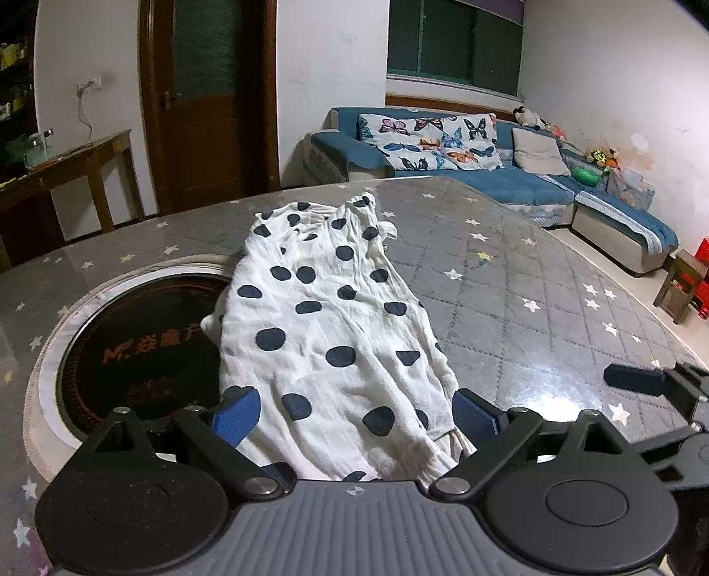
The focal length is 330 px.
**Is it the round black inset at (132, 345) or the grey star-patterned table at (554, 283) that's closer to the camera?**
the round black inset

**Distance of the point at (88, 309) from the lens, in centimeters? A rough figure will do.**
29 cm

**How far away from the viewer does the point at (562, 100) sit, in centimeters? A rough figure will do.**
231 cm

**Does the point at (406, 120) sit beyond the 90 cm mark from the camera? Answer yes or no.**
yes

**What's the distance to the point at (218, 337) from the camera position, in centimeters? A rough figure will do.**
25 cm

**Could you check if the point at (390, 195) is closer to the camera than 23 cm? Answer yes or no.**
no

